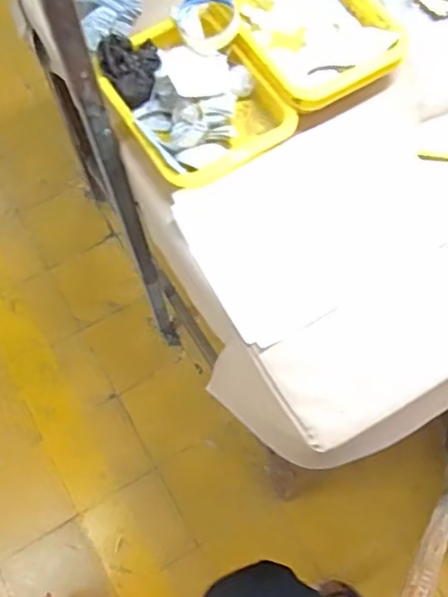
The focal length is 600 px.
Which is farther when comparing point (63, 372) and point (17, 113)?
point (17, 113)

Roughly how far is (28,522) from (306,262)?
3.264ft

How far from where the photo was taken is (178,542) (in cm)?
131.4

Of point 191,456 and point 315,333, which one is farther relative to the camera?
point 191,456

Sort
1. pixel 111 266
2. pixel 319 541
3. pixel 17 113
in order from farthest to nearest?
pixel 17 113 > pixel 111 266 > pixel 319 541

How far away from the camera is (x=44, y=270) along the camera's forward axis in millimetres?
1603

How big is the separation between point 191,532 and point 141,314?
54.6 cm

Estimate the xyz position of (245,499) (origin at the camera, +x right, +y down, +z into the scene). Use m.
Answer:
(0.047, 0.445, 1.313)

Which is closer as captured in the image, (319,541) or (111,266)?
(319,541)

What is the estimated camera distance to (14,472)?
1413mm

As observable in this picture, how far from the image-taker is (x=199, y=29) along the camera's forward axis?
0.841 m

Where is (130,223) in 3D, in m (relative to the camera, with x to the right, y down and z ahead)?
(-0.157, -0.126, 1.011)

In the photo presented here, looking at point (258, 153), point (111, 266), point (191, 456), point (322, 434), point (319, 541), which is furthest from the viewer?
point (111, 266)

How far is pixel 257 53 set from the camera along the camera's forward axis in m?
0.807

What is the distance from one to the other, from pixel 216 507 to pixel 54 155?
1.079 metres

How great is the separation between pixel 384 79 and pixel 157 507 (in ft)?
3.297

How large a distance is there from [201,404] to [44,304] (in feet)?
1.646

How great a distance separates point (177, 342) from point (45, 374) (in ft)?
1.109

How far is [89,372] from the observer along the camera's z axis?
4.934ft

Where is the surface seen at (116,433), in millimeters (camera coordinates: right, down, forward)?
(-255, 323, 1425)

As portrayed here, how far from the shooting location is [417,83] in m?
0.839

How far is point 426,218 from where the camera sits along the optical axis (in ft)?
2.528

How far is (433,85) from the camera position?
2.748 feet
